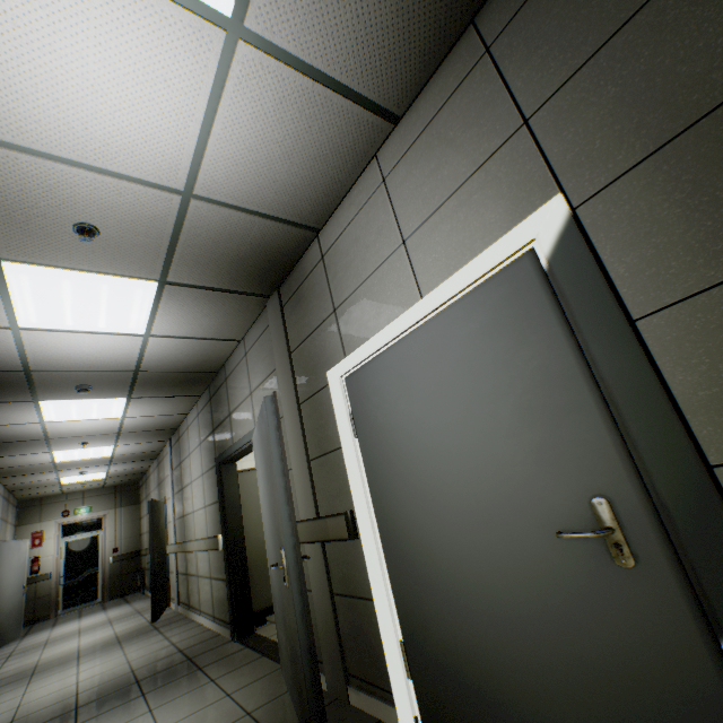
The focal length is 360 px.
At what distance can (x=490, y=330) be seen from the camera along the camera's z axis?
1659 millimetres

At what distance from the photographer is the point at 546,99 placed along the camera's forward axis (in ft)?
4.89

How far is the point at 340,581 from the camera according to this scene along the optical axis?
260cm

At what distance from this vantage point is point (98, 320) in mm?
3340

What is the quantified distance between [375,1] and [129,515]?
568 inches

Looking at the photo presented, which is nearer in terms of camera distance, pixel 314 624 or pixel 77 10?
pixel 77 10

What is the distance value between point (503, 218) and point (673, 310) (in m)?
0.77

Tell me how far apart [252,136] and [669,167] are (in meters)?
1.96

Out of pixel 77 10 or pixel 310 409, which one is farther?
pixel 310 409

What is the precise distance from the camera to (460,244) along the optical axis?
1821mm

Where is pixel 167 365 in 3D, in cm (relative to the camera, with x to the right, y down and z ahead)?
(-243, 5, 454)

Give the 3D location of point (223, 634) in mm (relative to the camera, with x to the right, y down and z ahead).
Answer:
(-1784, 3517, 4660)

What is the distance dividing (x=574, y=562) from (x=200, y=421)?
5.69 m

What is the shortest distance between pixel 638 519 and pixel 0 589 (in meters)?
11.3

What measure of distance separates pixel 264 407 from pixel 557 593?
1.90 meters

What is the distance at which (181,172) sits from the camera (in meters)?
2.17

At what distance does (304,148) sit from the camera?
221 centimetres

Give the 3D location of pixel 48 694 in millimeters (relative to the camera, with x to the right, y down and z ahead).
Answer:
(-3516, 3732, 4055)

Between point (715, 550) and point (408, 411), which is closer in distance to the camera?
point (715, 550)

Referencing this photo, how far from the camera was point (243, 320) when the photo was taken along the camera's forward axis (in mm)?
3932

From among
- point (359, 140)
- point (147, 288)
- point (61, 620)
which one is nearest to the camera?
point (359, 140)

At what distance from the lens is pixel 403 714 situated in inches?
80.1

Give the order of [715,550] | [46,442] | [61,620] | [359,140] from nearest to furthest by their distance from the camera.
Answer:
[715,550] < [359,140] < [46,442] < [61,620]
